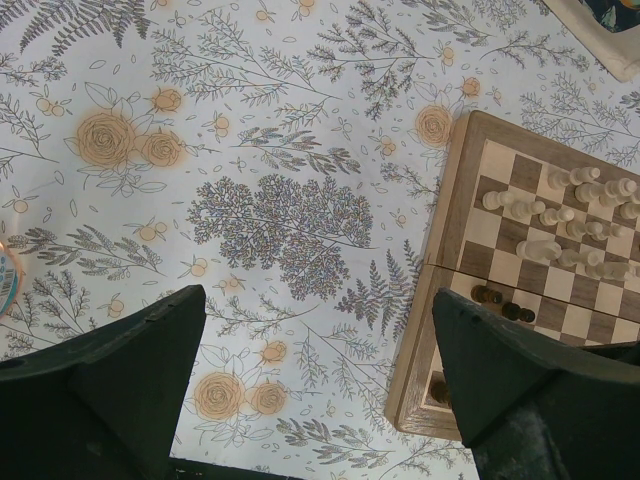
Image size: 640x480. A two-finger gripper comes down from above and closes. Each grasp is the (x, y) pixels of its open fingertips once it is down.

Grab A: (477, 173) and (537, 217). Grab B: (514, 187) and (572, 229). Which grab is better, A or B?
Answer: B

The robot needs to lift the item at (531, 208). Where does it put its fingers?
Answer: [[538, 230], [549, 195]]

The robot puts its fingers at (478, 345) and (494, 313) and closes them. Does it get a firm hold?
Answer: No

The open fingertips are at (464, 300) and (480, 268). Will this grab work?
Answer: No

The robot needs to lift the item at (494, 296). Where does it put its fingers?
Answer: [[478, 309], [494, 278]]

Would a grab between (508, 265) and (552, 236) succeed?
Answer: Yes

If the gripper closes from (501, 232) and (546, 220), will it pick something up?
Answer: No

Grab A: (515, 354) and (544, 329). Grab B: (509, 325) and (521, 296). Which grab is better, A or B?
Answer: B

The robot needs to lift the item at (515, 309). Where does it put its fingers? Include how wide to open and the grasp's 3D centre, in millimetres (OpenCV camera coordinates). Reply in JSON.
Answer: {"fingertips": [[506, 325], [521, 295]], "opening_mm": 30, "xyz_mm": [171, 59, 345]}

